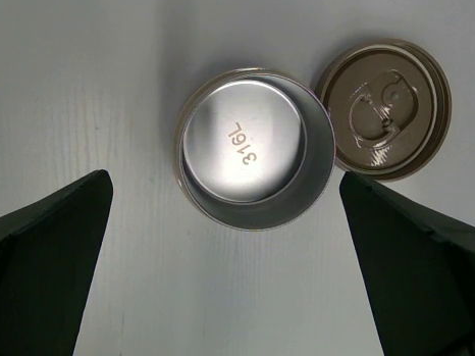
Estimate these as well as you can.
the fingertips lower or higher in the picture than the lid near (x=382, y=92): Lower.
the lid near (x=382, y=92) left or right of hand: Right.
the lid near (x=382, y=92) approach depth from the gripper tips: 15.5 centimeters.
